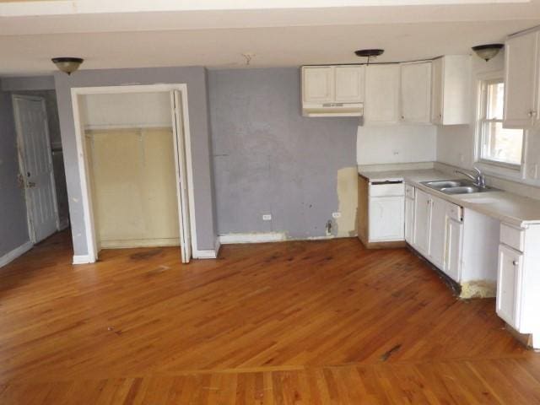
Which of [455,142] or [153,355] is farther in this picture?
[455,142]

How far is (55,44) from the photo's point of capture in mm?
3449

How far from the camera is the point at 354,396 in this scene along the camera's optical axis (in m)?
2.74

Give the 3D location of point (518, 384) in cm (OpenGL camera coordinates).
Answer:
(154, -113, -280)

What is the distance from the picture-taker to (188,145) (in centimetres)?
529

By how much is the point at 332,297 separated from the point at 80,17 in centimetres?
305

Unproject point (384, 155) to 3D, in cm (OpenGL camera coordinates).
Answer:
(151, 62, -598)

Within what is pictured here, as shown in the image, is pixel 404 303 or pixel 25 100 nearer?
pixel 404 303

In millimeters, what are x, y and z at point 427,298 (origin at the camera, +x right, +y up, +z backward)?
(1434, -873, -4125)

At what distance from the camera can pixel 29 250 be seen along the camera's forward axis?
6121mm

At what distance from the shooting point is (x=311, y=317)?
3.82 meters

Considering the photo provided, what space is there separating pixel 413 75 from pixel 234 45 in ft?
8.07

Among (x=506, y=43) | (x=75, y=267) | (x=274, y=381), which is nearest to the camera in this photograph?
(x=274, y=381)

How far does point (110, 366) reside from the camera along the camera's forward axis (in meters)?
3.17

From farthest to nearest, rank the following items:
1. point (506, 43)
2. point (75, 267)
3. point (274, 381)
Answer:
point (75, 267) → point (506, 43) → point (274, 381)

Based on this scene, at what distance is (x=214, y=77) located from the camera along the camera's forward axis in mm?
5699

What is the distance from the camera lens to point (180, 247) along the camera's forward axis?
604 centimetres

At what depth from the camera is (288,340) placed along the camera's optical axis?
3445 mm

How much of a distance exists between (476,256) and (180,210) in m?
3.15

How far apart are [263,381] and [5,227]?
170 inches

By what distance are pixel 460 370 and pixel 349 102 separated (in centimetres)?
343

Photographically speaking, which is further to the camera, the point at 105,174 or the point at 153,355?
the point at 105,174

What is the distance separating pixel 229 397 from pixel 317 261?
268 centimetres
